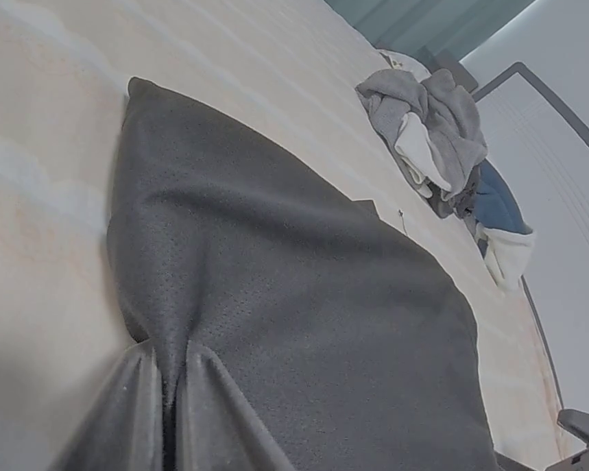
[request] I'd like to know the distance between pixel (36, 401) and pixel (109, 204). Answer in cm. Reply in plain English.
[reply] Straight-line distance, pixel (36, 401) to pixel (109, 204): 6.8 centimeters.
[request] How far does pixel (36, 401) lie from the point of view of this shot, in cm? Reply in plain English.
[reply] Looking through the camera, pixel (36, 401) is about 7.1 centimeters away.
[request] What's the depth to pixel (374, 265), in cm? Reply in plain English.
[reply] In this image, the depth of pixel (374, 265) is roughly 22.7 centimeters.
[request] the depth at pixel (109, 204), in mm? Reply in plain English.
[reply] The depth of pixel (109, 204) is 111 millimeters.
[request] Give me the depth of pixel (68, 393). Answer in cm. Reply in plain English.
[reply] Pixel (68, 393) has a depth from the camera of 7.9 centimeters.
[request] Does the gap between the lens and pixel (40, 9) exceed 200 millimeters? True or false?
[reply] False.
